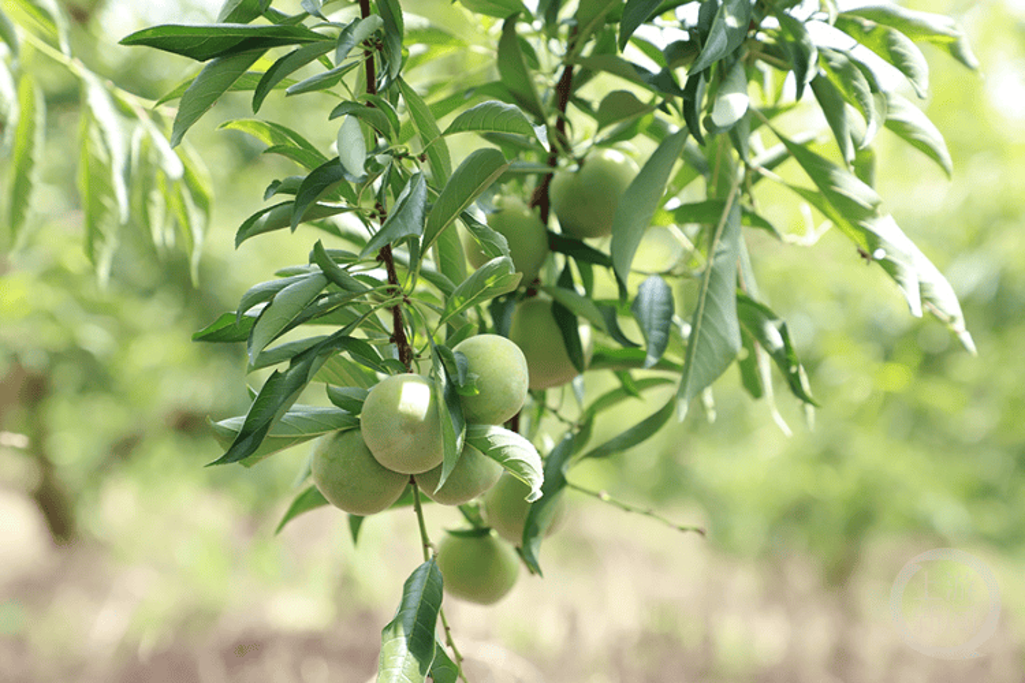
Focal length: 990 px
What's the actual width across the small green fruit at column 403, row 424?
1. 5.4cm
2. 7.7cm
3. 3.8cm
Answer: 3
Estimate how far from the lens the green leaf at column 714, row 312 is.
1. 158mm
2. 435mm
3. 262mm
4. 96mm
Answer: 2
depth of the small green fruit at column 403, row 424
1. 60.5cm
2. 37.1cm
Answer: 2
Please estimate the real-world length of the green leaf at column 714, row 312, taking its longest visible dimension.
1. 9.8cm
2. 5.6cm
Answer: 1
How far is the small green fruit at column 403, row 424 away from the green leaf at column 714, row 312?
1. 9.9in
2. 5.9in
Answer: 2
